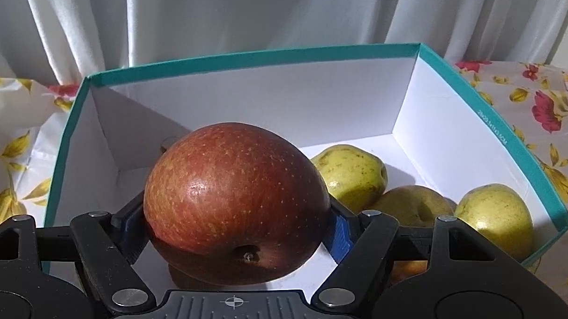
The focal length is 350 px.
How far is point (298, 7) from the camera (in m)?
0.408
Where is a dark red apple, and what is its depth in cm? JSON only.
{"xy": [235, 206], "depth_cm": 9.5}
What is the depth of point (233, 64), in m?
0.261
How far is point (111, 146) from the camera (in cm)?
29.0
